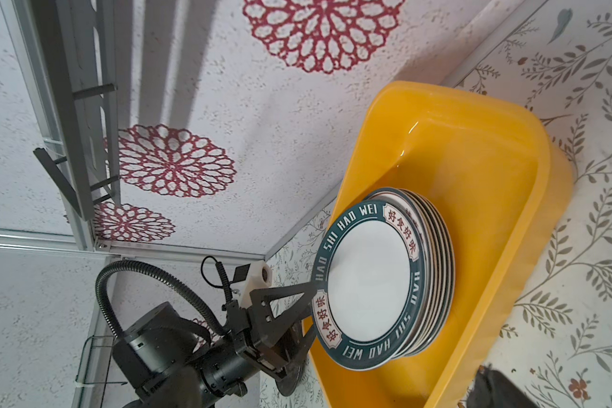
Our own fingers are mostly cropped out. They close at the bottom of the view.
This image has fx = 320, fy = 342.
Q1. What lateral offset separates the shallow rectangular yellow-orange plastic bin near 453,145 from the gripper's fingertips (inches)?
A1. Laterally, the shallow rectangular yellow-orange plastic bin near 453,145 lies away from the gripper tips by 5.1 in right.

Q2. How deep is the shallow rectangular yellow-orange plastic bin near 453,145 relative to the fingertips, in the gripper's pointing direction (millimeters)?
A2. In the gripper's forward direction, the gap from the tips to the shallow rectangular yellow-orange plastic bin near 453,145 measures 286 mm.

